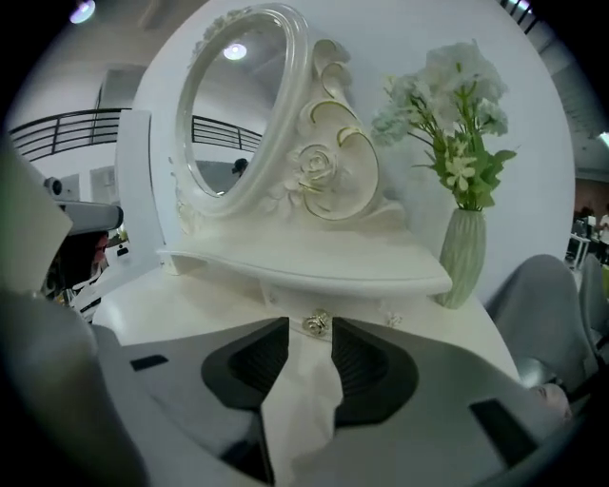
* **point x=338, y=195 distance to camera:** 0.197 m
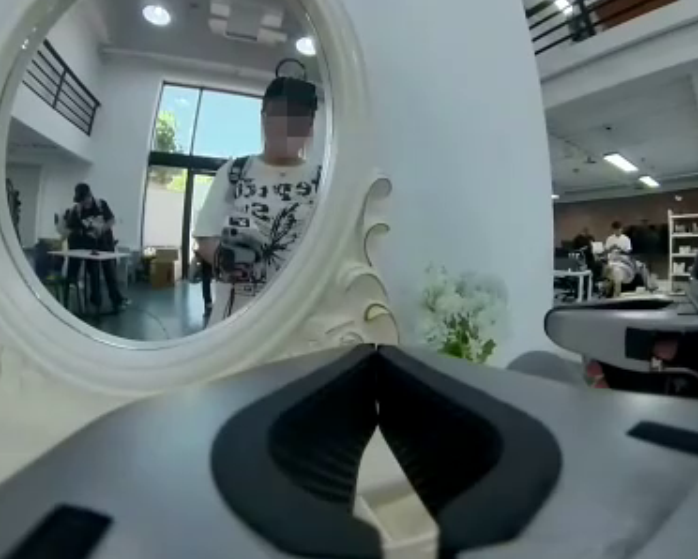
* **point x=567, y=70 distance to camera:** 1.808 m
